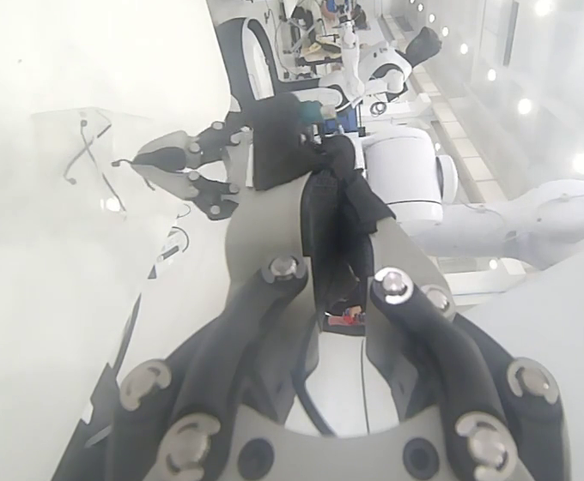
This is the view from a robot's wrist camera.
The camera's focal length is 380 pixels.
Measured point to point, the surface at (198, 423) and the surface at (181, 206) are 46 centimeters apart.
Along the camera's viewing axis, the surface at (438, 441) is 7 centimeters out.
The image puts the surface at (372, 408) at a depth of 37 centimeters.
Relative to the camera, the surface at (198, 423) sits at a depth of 7 centimeters.
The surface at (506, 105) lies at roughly 500 centimeters from the camera.
